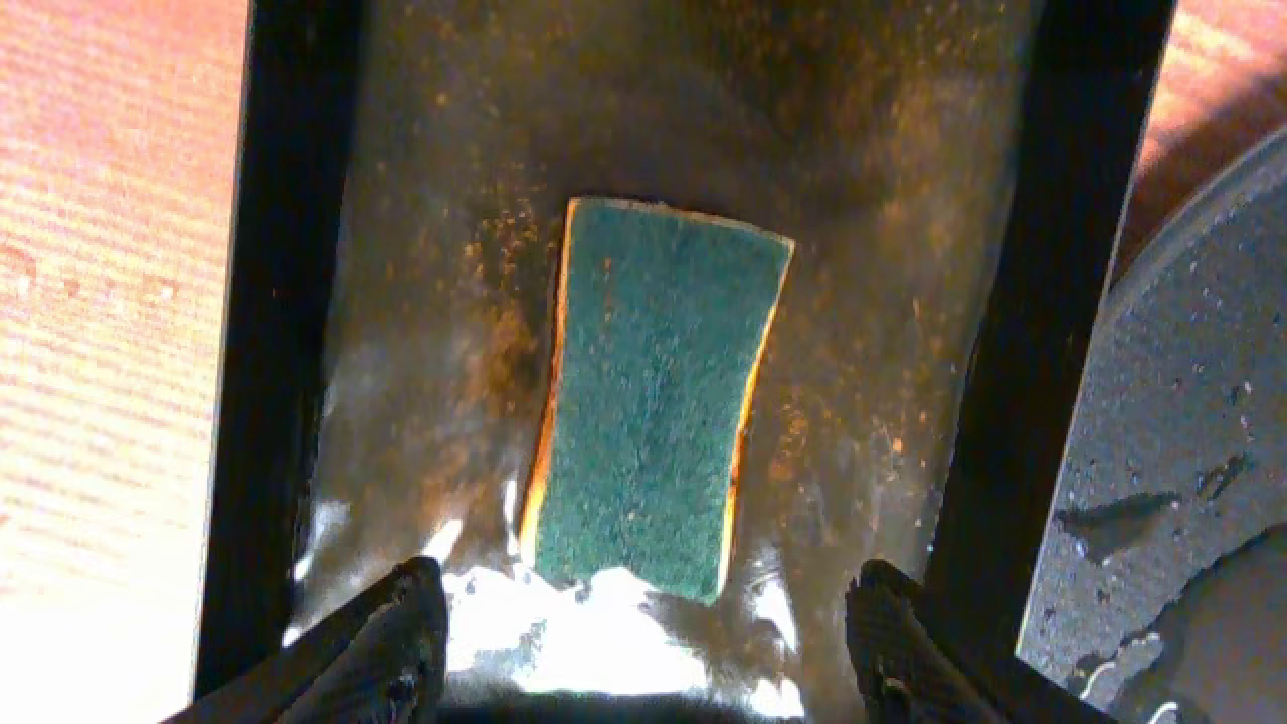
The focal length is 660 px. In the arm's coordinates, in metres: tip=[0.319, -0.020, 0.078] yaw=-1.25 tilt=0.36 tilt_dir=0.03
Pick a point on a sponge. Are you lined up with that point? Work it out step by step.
Sponge: pixel (656, 393)
Going straight down, the gripper lands at: (618, 482)
Gap right in the picture ≈ 0.008 m
Gap up in the picture ≈ 0.021 m
Picture right, in the arm's axes = (cos(yaw), sin(yaw)) = (cos(-1.25), sin(-1.25)) = (0.315, -0.949)
Picture up, in the arm's axes = (-sin(yaw), cos(yaw)) = (0.949, 0.315)
Move = gap right × picture right + gap up × picture up = 0.008 × (0.315, -0.949) + 0.021 × (0.949, 0.315) = (0.022, -0.001) m
Goal = tip + move = (0.319, -0.020) + (0.022, -0.001) = (0.341, -0.021) m
Length of the move = √(0.022² + (-0.001)²) = 0.022 m
Lined up (within 0.02 m)? 0.022 ≥ 0.02, so no
